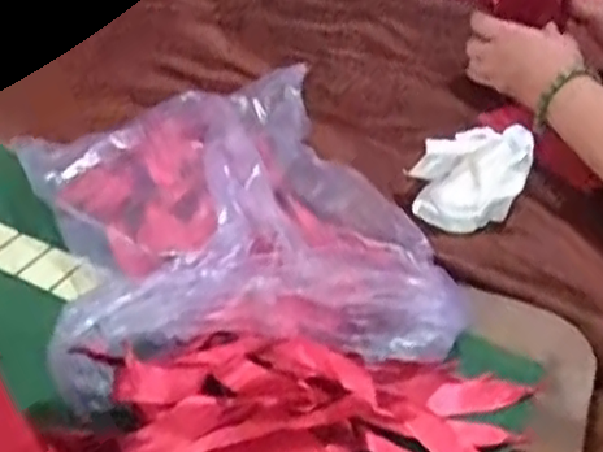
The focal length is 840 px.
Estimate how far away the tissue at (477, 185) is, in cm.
73.2
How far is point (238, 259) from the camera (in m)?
0.580
